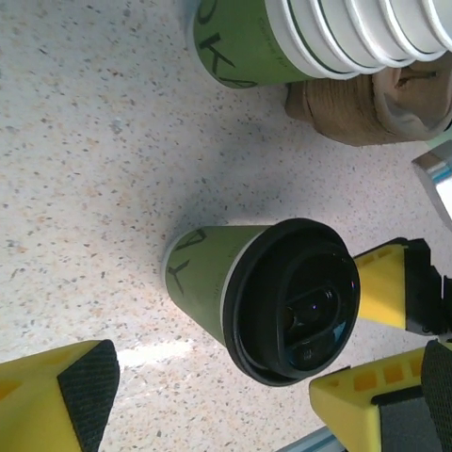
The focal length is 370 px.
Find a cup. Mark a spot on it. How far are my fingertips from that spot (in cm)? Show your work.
Where the fingertips would meet: at (269, 360), depth ≈ 9.3 cm
Cup: at (274, 291), depth ≈ 16.7 cm
Forward = object depth - fingertip depth = 16.7 - 9.3 = 7.4 cm
Right of the fingertips ≈ 0.3 cm
Down from the fingertips ≈ -0.4 cm
Total distance = √(forward² + right² + down²) = √(7.4² + 0.3² + (-0.4)²) = 7.4 cm
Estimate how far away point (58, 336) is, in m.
0.220
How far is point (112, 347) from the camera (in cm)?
9.0
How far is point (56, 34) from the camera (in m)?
0.204
